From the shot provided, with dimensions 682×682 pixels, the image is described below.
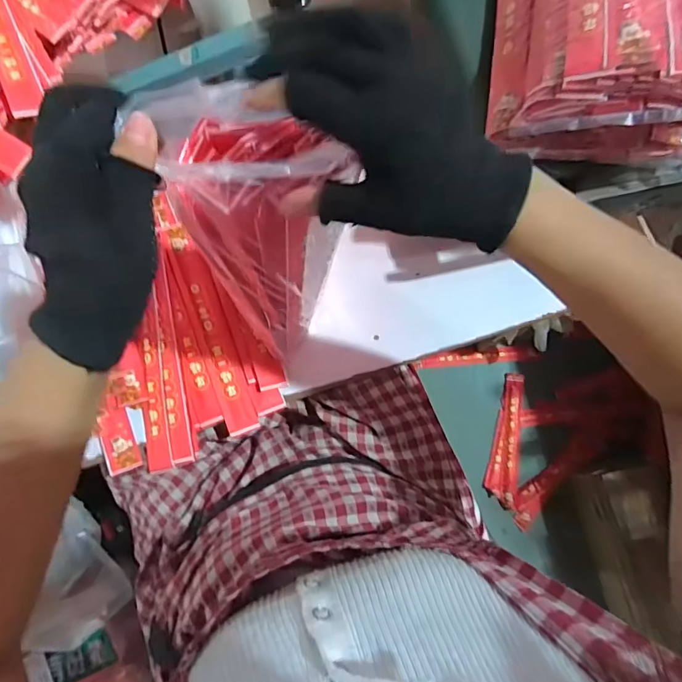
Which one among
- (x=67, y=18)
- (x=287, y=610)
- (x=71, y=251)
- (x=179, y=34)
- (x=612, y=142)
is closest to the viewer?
(x=71, y=251)

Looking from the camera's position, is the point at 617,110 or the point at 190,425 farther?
the point at 190,425

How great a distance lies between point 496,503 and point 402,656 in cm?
77.9

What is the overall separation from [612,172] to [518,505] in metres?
0.687

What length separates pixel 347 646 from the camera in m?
0.229

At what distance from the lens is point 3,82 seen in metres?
0.474

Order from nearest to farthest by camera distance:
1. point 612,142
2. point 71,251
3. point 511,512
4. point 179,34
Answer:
point 71,251
point 612,142
point 179,34
point 511,512

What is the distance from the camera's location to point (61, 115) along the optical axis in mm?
224

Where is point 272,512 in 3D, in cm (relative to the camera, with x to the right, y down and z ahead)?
(-6.7, 16.8, 44.9)

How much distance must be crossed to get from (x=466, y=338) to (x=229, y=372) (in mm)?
282

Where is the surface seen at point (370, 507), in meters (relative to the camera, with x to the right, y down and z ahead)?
(0.027, 0.154, 0.424)

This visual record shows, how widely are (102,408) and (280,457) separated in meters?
0.211

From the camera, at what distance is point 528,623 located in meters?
0.231

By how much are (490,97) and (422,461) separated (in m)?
0.379

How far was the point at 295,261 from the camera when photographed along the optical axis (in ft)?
1.196

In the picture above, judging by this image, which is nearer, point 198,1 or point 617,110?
point 617,110

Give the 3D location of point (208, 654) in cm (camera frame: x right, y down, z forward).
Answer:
(-7.2, 17.0, 24.9)

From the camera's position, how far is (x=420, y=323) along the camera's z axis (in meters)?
0.558

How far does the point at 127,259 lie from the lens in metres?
0.233

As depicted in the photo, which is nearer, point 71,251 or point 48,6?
point 71,251

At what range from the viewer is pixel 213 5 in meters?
0.522

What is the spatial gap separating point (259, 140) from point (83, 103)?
0.114 meters

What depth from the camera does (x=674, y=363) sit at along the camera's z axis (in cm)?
27.3
